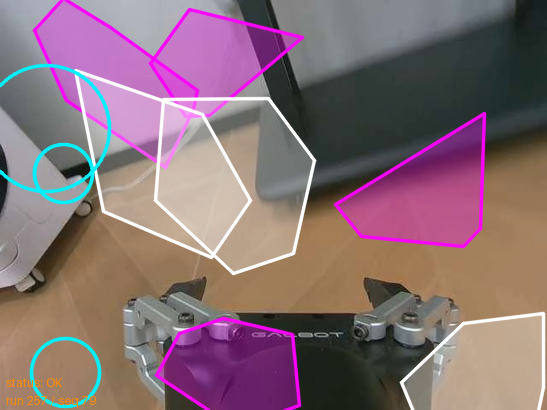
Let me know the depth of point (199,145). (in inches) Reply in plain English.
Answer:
Close to 40.4 inches.
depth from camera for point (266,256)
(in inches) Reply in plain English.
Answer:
It's roughly 22.9 inches from the lens.
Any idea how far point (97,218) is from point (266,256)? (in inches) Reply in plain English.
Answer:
roughly 22.8 inches
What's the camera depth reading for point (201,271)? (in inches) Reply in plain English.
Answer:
Around 24.0 inches.
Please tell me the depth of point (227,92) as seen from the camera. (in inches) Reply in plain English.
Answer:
I'd say 37.1 inches.
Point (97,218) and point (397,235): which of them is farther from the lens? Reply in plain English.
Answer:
Point (97,218) is further away.
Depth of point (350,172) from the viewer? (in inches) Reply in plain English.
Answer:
Roughly 21.3 inches from the viewpoint.
